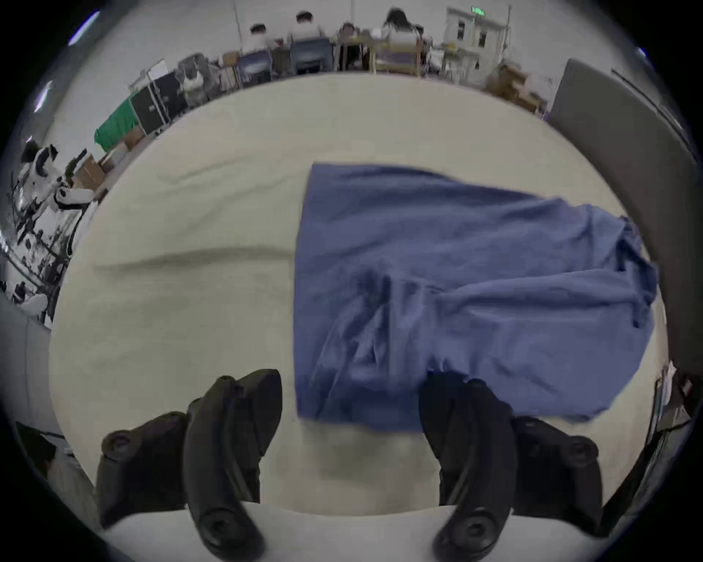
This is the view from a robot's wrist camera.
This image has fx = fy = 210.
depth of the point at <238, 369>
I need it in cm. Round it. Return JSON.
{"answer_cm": 12}

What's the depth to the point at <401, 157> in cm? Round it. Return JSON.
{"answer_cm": 22}

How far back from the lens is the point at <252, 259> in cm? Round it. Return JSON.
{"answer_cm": 16}

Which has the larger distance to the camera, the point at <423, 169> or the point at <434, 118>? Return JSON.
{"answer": "point at <434, 118>"}

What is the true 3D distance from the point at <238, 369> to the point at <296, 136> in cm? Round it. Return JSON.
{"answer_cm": 31}

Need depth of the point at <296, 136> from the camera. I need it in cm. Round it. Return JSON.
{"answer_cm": 25}

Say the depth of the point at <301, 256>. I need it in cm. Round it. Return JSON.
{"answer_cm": 16}

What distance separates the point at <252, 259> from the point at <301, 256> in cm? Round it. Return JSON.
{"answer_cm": 4}

